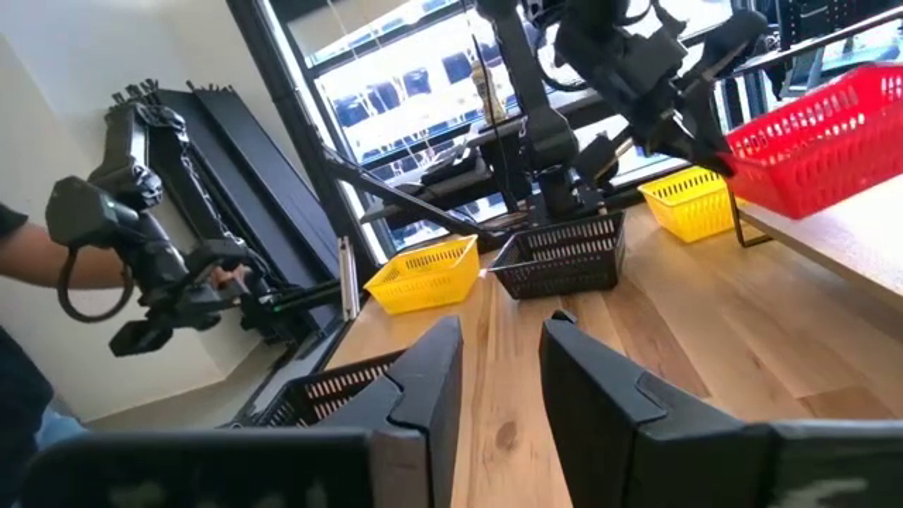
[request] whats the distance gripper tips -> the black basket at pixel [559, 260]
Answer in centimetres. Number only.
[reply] 42.1
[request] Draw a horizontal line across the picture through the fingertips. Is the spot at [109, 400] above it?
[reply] no
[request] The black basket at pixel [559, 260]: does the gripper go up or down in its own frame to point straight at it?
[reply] down
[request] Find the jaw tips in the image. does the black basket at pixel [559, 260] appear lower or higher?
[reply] higher
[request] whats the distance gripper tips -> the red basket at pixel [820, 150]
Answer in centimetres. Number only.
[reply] 36.8
